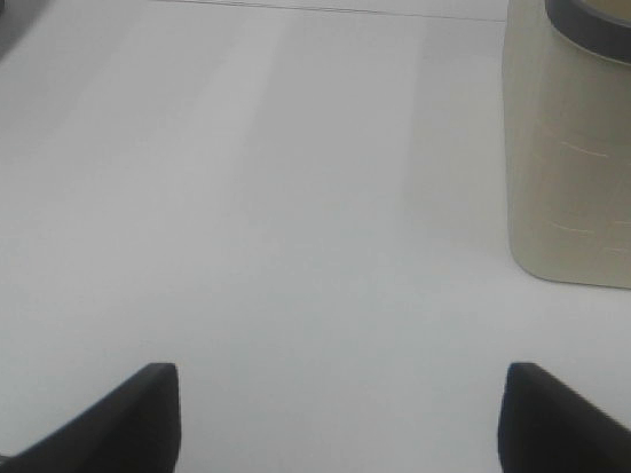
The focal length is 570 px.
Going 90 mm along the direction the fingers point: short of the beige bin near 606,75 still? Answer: yes
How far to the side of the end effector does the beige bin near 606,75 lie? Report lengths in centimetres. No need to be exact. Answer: 13 cm right
